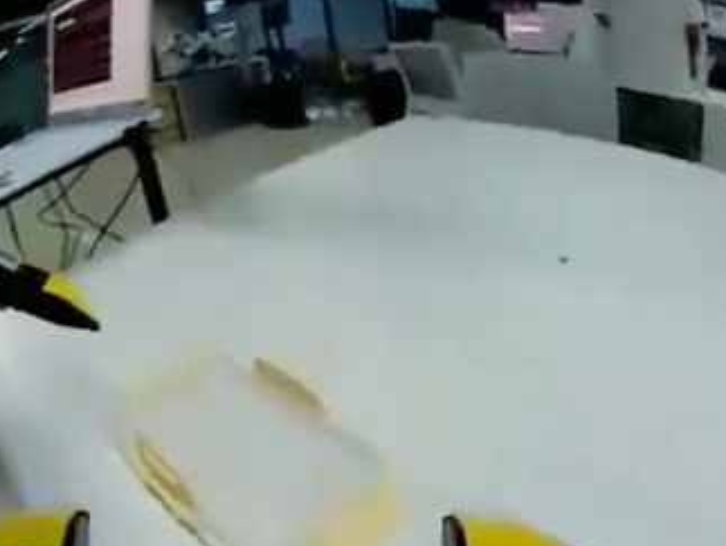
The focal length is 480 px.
Query: What's the camera's distance to the spot at column 495, row 23?
A. 157 cm
B. 277 cm
Result: B. 277 cm
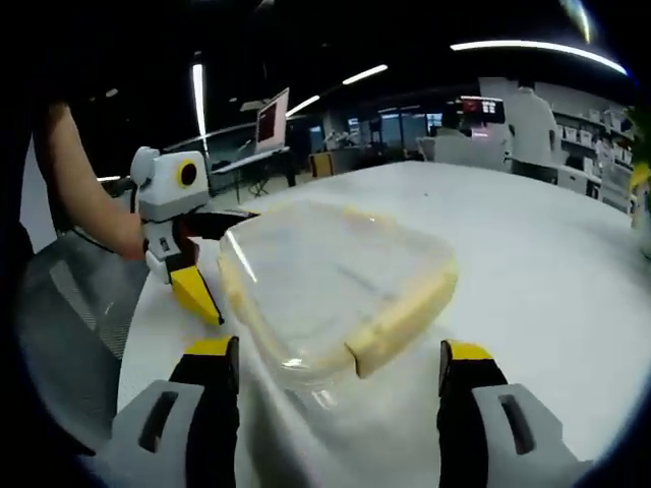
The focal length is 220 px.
Query: What's the camera's distance to the laptop near column 273, row 117?
A. 75 cm
B. 142 cm
Result: A. 75 cm
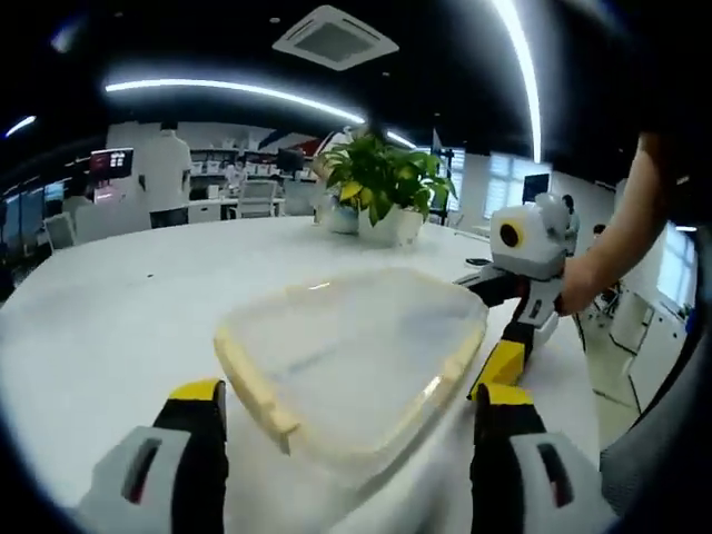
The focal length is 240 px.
Query: What's the camera's distance to the potted plant near column 384, row 189?
A. 58 cm
B. 39 cm
Result: A. 58 cm
